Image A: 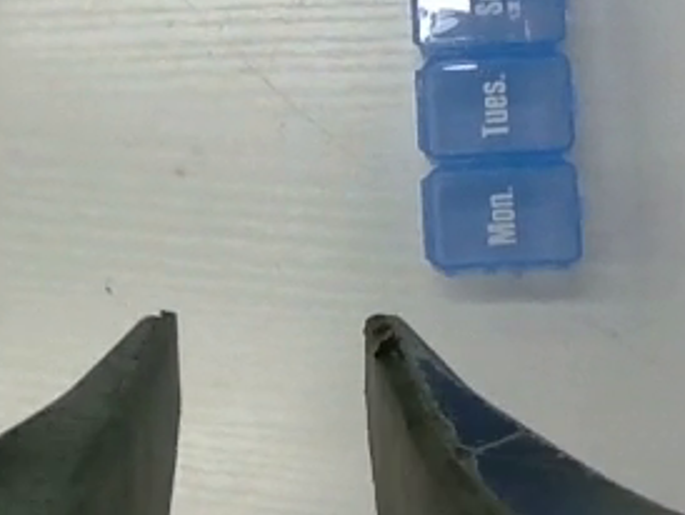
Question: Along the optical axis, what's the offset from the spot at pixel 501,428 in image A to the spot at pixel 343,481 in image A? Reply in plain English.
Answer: The range offset of the spot at pixel 343,481 in image A beyond the spot at pixel 501,428 in image A is 17.4 cm.

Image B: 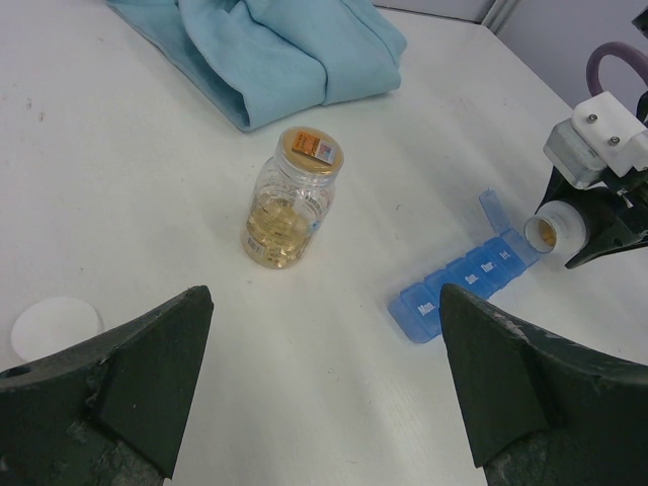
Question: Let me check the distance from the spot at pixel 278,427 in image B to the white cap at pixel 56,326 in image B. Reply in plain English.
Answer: The vector from the spot at pixel 278,427 in image B to the white cap at pixel 56,326 in image B has a length of 13.3 cm.

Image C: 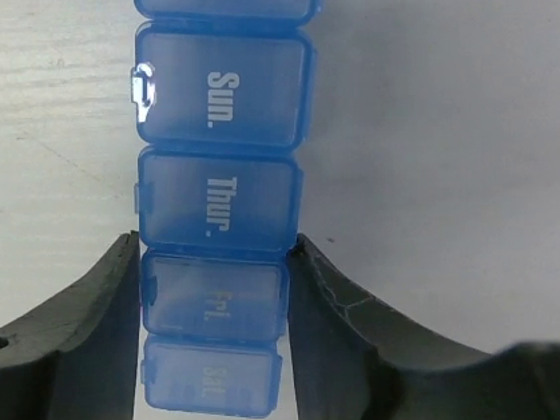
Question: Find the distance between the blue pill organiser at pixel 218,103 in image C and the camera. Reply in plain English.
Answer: The distance between the lens and the blue pill organiser at pixel 218,103 in image C is 11.5 cm.

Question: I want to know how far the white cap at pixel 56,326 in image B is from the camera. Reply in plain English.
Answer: The white cap at pixel 56,326 in image B is at a depth of 21.0 cm.

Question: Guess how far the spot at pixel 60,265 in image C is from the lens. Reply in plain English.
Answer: The distance between the lens and the spot at pixel 60,265 in image C is 16.1 cm.

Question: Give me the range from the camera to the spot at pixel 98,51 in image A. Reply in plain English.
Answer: Relative to the camera, the spot at pixel 98,51 in image A sits at a depth of 28.7 cm.

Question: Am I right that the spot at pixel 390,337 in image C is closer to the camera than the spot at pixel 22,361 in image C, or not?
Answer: no

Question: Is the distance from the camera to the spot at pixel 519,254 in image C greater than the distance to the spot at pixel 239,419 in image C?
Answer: no

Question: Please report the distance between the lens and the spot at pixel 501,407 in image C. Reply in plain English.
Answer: Looking through the camera, the spot at pixel 501,407 in image C is about 4.4 cm away.

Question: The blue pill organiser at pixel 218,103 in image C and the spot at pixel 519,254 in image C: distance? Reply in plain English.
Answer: The blue pill organiser at pixel 218,103 in image C and the spot at pixel 519,254 in image C sit about 10.9 cm from each other.

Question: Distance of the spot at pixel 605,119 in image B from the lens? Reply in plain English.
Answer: From the lens, the spot at pixel 605,119 in image B is about 23.9 cm away.

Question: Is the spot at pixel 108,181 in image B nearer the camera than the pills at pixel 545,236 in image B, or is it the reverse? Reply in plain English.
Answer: The nearer to the camera, of the spot at pixel 108,181 in image B and the pills at pixel 545,236 in image B, is the spot at pixel 108,181 in image B.

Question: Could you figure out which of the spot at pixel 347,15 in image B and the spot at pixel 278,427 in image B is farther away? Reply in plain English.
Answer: Of the spot at pixel 347,15 in image B and the spot at pixel 278,427 in image B, the one sitting further away is the spot at pixel 347,15 in image B.

